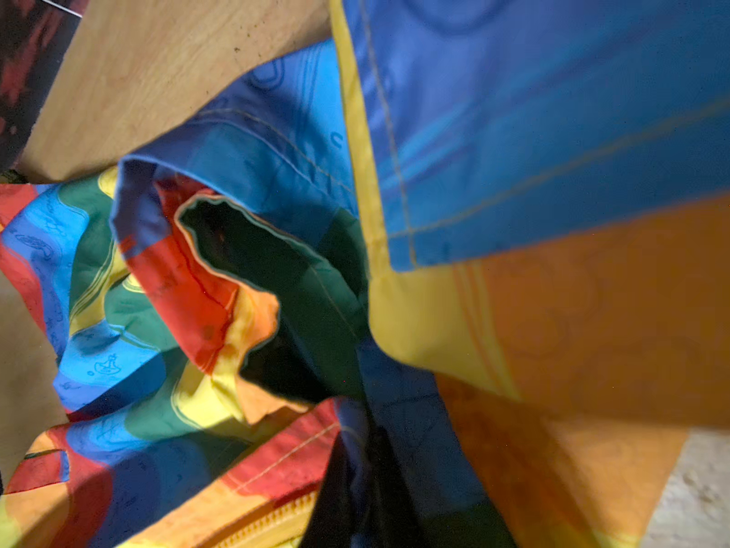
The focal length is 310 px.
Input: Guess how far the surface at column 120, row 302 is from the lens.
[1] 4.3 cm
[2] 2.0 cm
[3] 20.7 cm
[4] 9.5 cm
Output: 3
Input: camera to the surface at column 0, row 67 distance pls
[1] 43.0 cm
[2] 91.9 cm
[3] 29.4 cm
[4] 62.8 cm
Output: 3
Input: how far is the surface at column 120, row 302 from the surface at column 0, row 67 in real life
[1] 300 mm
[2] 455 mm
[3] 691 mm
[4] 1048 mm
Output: 1
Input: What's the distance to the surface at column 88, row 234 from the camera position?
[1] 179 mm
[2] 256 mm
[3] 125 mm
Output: 2
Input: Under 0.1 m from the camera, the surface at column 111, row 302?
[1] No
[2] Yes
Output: 1
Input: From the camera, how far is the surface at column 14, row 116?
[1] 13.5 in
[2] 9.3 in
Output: 1
